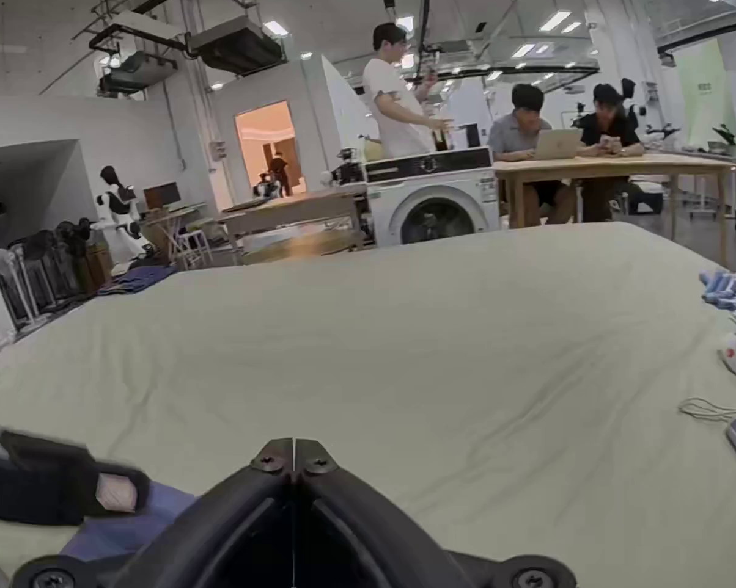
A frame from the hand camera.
Query: what depth is the point at [219, 57] at
(in m)
Result: 4.41
Query: Along the viewing direction, how far away is the point at [407, 240] (m)?
Result: 1.61
Query: Is the point at [436, 308] at a shallower depth than the point at [90, 221]? Return a boolean.
Result: True
Query: What distance separates the point at [51, 139] from the point at [90, 221] (m)?
Result: 1.39
Query: I need to know which of the point at [128, 232] and the point at [353, 392] is farther from the camera.
Result: point at [128, 232]
Query: Give me the range from the camera to the point at [51, 139]. (in m)
Result: 3.01
